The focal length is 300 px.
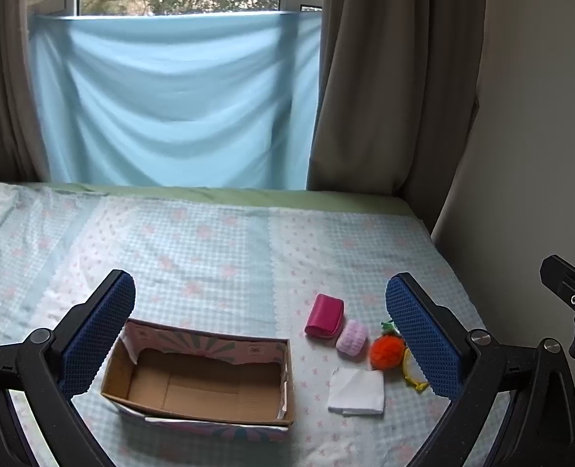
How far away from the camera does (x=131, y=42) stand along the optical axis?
853 millimetres

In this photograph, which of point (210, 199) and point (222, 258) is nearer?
point (222, 258)

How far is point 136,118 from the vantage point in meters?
1.050

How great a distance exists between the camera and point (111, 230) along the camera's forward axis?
0.812 meters

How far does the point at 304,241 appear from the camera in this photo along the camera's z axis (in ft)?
2.892

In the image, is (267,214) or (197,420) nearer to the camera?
(197,420)

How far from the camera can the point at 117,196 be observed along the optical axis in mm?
930

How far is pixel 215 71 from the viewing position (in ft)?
3.208

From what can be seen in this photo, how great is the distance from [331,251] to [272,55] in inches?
28.89

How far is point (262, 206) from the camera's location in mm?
987

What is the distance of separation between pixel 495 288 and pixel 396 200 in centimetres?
51.9

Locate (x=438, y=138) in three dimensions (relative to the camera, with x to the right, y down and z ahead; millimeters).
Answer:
(560, -324, 957)

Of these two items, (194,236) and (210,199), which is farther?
(210,199)

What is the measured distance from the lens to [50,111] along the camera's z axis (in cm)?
95.1

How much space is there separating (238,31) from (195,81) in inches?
10.06

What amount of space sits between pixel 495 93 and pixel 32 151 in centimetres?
179.2

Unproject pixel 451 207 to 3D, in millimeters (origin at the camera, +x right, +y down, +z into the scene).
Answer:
(653, -82, 1058)
